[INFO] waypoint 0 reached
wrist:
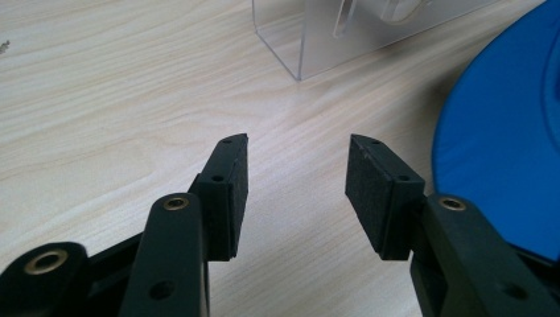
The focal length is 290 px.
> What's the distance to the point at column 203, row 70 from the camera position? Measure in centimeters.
20.1 centimetres
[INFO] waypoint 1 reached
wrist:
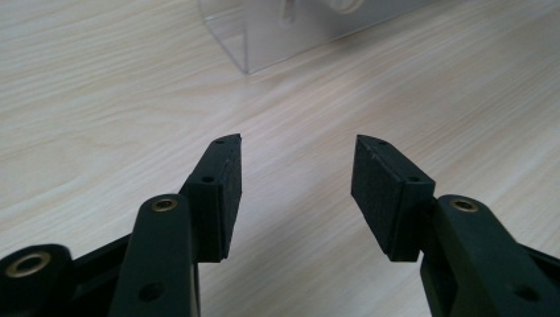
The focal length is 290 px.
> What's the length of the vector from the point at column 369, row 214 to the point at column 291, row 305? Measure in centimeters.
5.4 centimetres
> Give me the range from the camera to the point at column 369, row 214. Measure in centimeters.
9.6 centimetres
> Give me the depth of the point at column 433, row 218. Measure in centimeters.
7.5 centimetres
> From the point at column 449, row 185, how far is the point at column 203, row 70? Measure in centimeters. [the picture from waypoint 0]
16.6 centimetres
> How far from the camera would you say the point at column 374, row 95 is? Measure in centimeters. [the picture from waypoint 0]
19.5 centimetres
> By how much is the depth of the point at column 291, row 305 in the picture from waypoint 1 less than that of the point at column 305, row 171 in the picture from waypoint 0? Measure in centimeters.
4.5 centimetres
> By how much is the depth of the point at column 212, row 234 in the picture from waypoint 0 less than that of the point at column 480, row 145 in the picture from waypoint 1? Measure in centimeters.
8.9 centimetres
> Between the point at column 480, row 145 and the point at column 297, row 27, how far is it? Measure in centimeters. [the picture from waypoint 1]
13.1 centimetres
